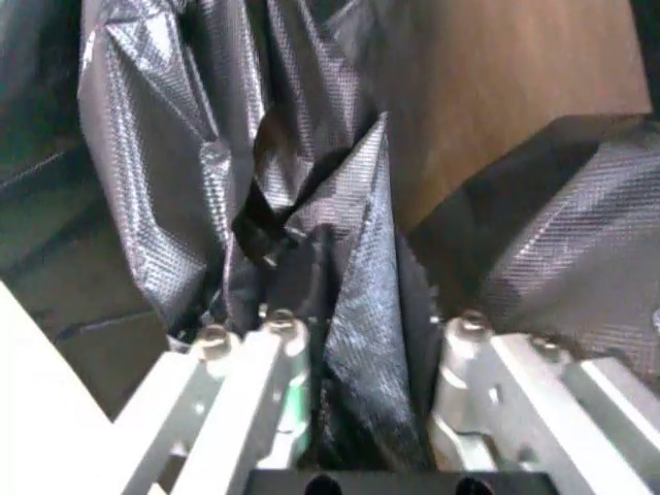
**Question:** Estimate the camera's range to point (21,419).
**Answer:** About 22.8 cm.

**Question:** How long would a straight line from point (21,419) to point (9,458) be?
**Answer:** About 2.5 cm.

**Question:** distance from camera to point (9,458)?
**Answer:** About 23.2 cm.

